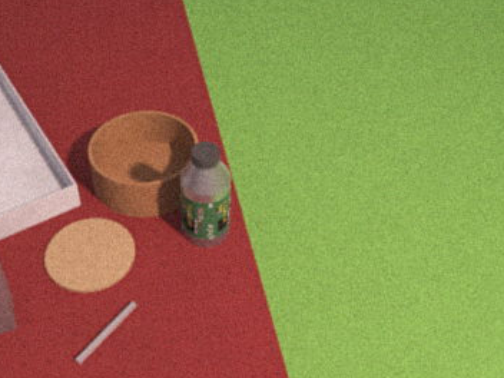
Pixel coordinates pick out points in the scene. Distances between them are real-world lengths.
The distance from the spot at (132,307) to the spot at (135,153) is 236 millimetres.
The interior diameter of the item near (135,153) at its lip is 128 millimetres.
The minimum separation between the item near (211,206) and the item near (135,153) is 19 millimetres.
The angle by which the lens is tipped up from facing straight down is 44°.
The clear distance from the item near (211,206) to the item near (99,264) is 59 millimetres.
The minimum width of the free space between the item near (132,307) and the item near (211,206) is 102 millimetres.
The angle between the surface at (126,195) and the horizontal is 90°.
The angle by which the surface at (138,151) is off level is 1°.
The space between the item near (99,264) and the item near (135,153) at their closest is 17 millimetres.
